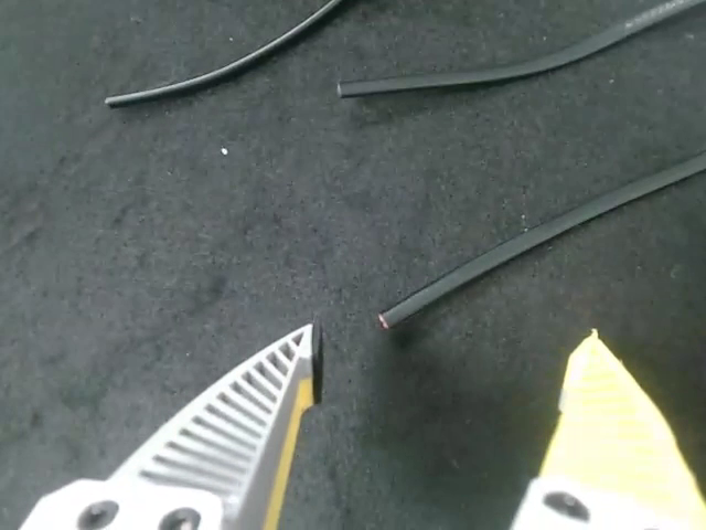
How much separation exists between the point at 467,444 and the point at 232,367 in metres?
0.070

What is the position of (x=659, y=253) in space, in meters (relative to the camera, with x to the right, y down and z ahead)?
(0.088, -0.002, 0.139)

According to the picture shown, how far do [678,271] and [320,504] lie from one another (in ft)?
0.383

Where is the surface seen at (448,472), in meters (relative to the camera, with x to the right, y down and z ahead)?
(0.029, 0.057, 0.135)

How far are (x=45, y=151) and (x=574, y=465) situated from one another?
0.183 metres

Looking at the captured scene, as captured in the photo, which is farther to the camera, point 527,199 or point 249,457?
point 527,199

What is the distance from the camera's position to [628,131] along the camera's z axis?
5.78 inches

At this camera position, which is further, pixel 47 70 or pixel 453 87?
pixel 47 70

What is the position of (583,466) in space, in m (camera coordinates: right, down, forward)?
(0.039, 0.033, 0.081)

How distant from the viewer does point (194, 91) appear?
0.171 meters

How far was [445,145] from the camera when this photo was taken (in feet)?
0.506

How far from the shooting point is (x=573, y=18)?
0.157m

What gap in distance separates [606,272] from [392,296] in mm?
59

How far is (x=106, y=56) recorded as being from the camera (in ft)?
0.588

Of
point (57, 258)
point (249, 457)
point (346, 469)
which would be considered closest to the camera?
point (249, 457)

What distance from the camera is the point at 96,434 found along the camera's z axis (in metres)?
0.152

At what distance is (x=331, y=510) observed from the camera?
5.42 inches

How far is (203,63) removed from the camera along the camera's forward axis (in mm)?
173

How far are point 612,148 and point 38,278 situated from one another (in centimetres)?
18.4

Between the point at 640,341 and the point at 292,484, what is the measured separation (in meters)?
0.102

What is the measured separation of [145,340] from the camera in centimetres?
15.5

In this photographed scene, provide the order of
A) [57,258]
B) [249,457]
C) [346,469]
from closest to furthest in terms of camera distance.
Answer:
1. [249,457]
2. [346,469]
3. [57,258]

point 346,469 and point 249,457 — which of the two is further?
point 346,469
